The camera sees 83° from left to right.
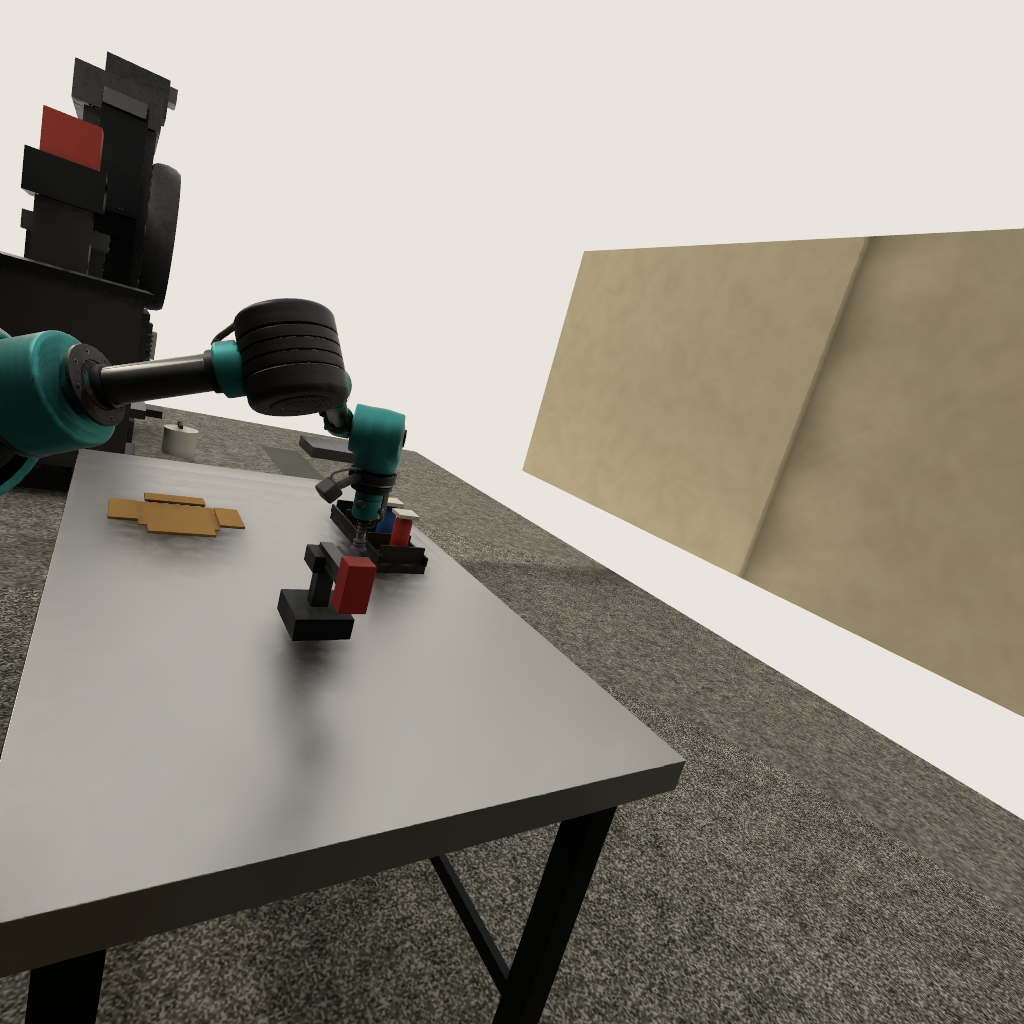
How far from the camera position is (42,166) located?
11.719 ft

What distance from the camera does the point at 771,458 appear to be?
20.860 ft

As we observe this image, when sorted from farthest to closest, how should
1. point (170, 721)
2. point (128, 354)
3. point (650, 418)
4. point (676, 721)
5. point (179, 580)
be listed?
1. point (650, 418)
2. point (128, 354)
3. point (676, 721)
4. point (179, 580)
5. point (170, 721)

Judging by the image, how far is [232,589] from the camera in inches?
43.96

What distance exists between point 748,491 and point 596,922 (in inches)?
222.64

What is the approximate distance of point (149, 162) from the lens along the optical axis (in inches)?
175.76

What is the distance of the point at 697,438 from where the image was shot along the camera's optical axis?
282.56 inches

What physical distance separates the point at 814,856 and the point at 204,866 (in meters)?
2.359

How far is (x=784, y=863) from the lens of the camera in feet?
6.852

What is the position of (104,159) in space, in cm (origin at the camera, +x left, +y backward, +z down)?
(300.5, -426.5, -259.9)

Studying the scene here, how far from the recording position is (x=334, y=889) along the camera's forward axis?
1.512 meters

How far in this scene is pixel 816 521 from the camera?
5.894m

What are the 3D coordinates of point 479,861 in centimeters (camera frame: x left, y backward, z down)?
(9.7, -172.7, 104.3)

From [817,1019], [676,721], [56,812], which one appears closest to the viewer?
[56,812]

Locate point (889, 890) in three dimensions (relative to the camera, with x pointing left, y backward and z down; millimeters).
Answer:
(-1372, -2102, 1376)

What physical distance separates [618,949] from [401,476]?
5.707 metres

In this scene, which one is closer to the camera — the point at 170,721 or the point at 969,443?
the point at 170,721

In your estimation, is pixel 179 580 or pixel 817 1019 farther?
pixel 817 1019

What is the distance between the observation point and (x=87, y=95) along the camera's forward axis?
161.78 inches

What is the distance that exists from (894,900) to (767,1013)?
890mm

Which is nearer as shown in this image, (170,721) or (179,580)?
(170,721)

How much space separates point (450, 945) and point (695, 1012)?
0.640 metres

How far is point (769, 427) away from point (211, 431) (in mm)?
6160
